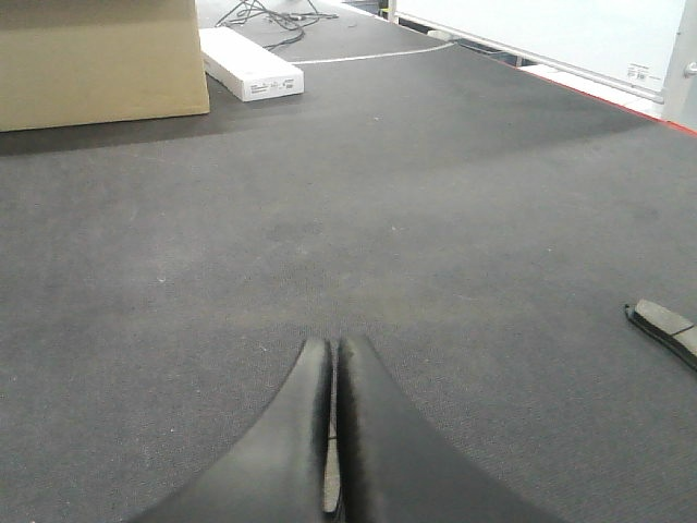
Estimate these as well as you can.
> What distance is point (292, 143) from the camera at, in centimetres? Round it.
About 92 centimetres
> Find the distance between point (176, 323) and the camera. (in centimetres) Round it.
About 51 centimetres
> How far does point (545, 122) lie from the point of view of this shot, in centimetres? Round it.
About 99 centimetres
